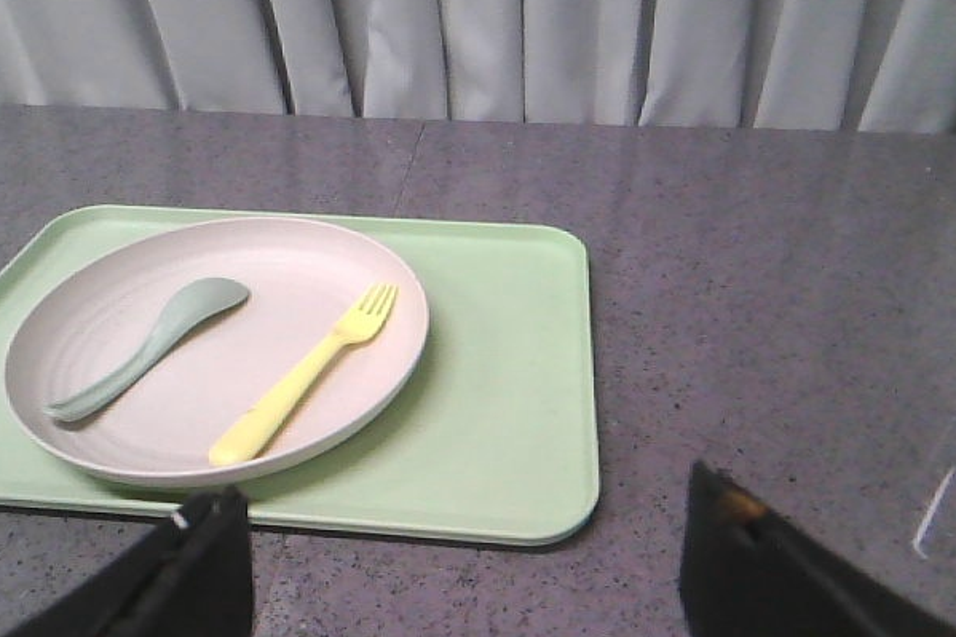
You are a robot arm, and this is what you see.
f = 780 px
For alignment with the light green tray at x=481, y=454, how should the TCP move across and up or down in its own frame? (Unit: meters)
right: 0.013 m, then down: 0.126 m
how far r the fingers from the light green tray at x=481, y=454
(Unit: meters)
0.279 m
